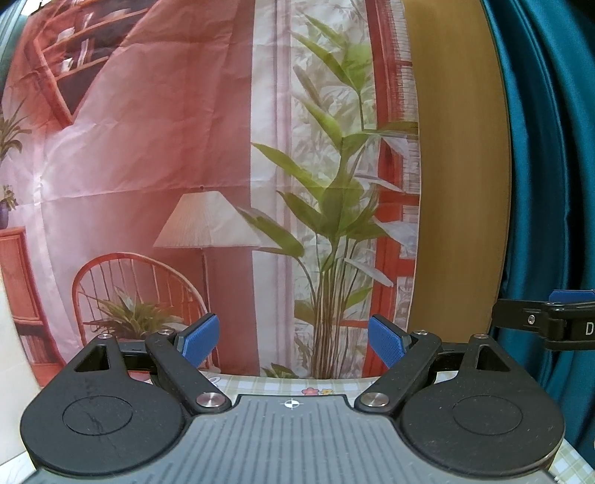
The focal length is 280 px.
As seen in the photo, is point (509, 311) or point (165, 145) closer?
point (509, 311)

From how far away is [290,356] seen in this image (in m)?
0.688

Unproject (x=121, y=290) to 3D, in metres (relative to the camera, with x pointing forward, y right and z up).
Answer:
(0.586, -0.419, -0.101)

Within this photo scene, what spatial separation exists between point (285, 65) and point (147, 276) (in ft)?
1.850

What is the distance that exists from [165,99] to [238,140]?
0.194m

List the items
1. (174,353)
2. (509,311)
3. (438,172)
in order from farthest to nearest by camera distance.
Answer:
(438,172)
(509,311)
(174,353)

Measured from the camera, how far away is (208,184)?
1.779 ft

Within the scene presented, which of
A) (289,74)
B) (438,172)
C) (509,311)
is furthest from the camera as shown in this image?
(438,172)

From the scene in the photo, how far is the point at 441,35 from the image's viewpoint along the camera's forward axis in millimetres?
508

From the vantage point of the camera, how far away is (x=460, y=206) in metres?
0.624

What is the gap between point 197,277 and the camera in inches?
23.56

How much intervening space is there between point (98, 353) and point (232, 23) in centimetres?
66.5

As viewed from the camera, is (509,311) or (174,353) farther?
(509,311)

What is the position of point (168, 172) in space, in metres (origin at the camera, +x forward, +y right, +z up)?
(0.527, -0.259, 0.160)

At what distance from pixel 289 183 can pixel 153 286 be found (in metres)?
0.394

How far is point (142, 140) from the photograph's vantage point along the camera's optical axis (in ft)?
1.644

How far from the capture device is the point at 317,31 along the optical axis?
0.484 metres

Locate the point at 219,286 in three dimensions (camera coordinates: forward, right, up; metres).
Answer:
(0.612, -0.165, -0.084)

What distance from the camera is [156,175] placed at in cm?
52.5

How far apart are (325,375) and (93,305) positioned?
656 mm

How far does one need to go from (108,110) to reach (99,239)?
0.302 m

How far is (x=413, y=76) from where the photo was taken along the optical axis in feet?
1.721
